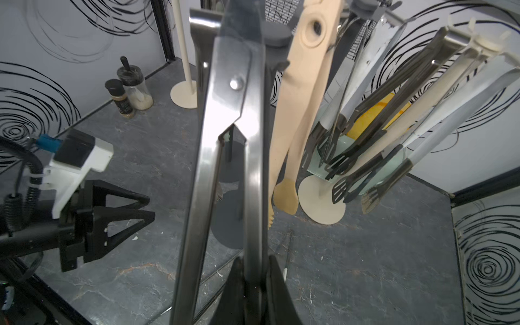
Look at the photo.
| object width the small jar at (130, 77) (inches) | 2.3 |
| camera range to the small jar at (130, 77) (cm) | 51.4 |
